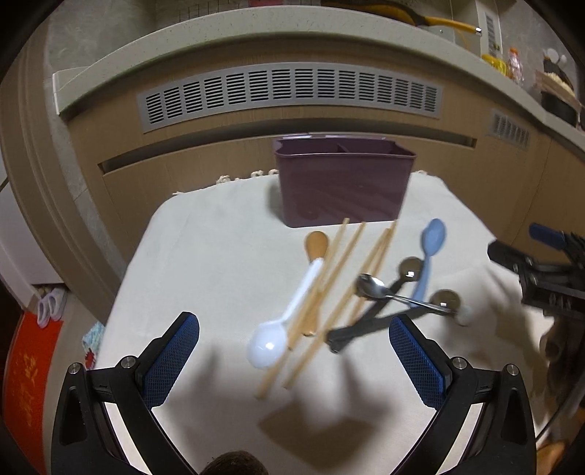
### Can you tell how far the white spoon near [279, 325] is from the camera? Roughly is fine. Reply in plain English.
The depth of the white spoon near [279, 325] is 19 centimeters.

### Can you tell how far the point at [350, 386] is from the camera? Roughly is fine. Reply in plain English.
The depth of the point at [350, 386] is 15 centimeters.

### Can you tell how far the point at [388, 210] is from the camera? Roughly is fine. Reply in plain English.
The depth of the point at [388, 210] is 31 centimeters.

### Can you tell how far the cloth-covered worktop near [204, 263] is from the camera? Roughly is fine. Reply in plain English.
The depth of the cloth-covered worktop near [204, 263] is 26 centimeters.

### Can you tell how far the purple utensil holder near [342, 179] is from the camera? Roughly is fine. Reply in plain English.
The depth of the purple utensil holder near [342, 179] is 27 centimeters.

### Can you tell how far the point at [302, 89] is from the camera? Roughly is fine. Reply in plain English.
The depth of the point at [302, 89] is 31 centimeters.

